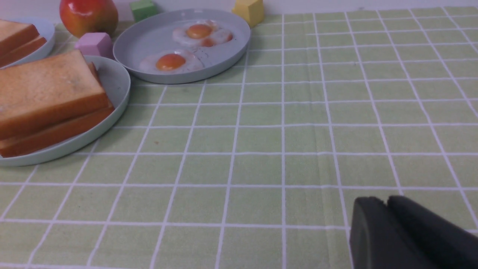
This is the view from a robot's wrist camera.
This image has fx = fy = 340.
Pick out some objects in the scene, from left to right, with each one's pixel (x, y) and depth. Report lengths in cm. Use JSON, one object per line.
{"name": "toasted bread sandwich", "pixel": [21, 145], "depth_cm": 33.4}
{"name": "toasted bread sandwich", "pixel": [36, 96], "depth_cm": 34.1}
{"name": "gray plate", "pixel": [46, 29], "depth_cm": 53.0}
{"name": "red apple", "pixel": [79, 17], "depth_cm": 46.8}
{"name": "pink block", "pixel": [98, 44], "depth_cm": 43.9}
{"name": "gray plate", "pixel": [115, 80], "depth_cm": 41.9}
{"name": "gray plate", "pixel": [153, 34], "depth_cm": 50.9}
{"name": "fried egg", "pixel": [178, 61], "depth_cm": 44.1}
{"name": "fried egg", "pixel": [208, 33], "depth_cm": 49.2}

